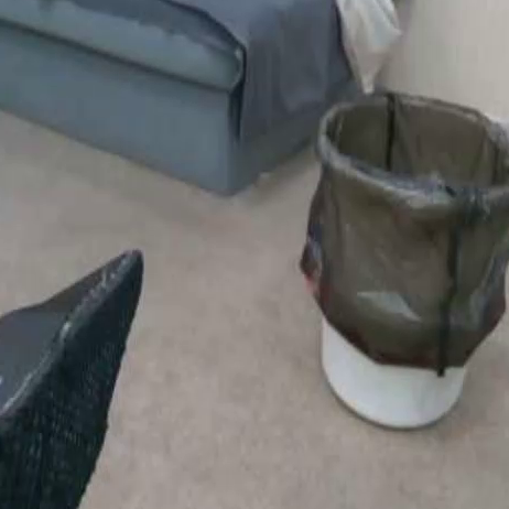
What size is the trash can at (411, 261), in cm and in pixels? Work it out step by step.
True size ≈ 23.1 cm
Opposite edges: (305, 247), (503, 275)
Size in the image = √((503 - 305)² + (275 - 247)²) = 200 px
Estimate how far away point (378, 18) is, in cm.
125.9
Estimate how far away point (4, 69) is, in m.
1.225
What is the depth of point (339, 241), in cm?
59.6
